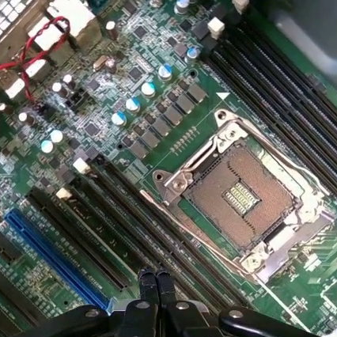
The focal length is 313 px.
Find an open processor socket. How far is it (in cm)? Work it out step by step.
Pixel: (239, 194)
Opposite edges: (196, 150), (292, 247)
Size in the image = √((292 − 196)² + (247 − 150)²) = 136 px
Actual size ≈ 8.5 cm
Depth = focal length × actual size / size in the image = 313 × 8.5 / 136 = 19.6 cm
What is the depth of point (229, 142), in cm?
19.9
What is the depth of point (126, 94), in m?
0.203
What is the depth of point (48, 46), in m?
0.176
